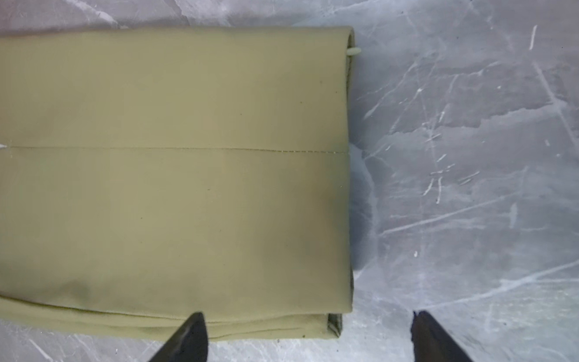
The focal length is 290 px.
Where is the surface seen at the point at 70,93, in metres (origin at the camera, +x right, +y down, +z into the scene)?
(-0.170, -0.065, 0.239)

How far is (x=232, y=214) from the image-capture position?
18.7cm

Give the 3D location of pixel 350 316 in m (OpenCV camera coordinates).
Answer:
(0.035, 0.070, 0.167)

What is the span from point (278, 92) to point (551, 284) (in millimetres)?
171

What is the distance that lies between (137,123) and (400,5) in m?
0.19

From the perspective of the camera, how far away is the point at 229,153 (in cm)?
18.8

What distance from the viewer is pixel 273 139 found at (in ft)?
0.60

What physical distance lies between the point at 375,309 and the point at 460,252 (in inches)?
2.11

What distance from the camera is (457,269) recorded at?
0.480 ft

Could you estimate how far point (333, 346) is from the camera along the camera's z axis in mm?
170

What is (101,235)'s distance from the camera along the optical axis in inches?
8.65

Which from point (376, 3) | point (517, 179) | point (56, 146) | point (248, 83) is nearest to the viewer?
point (517, 179)

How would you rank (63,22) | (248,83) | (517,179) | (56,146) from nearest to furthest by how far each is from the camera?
(517,179) < (248,83) < (56,146) < (63,22)

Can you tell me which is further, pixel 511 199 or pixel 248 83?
pixel 248 83

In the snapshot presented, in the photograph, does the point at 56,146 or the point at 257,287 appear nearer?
the point at 257,287

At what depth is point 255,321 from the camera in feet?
0.62

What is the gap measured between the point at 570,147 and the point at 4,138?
0.39m

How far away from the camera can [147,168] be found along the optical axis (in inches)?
7.97

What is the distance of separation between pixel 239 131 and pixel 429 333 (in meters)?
0.15

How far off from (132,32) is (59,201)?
0.13 meters

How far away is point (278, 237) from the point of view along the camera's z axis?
7.15 inches

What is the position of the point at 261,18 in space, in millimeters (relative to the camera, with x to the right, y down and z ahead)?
(-19, -104, 196)

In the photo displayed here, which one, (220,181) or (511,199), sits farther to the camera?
(220,181)
